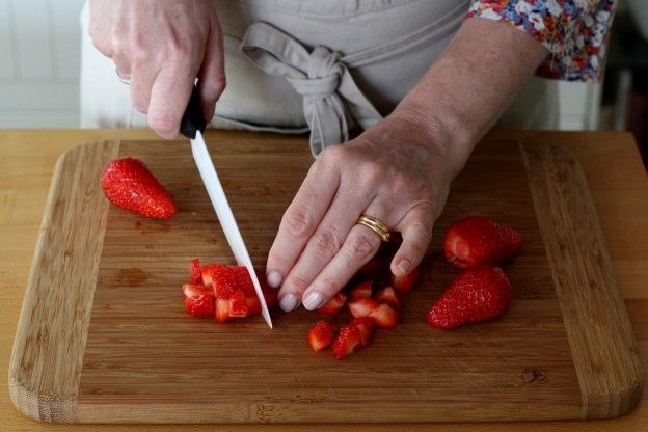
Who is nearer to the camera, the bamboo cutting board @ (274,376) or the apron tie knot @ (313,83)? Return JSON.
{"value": "bamboo cutting board"}
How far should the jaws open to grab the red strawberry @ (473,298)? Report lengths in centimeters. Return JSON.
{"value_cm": 2.9}
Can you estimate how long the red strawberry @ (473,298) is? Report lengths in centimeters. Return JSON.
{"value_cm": 5.1}
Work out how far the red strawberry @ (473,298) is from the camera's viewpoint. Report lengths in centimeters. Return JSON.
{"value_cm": 89.5}
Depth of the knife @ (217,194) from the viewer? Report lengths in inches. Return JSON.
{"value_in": 36.9}
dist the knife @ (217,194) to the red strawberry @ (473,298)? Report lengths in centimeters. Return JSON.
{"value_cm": 16.3}
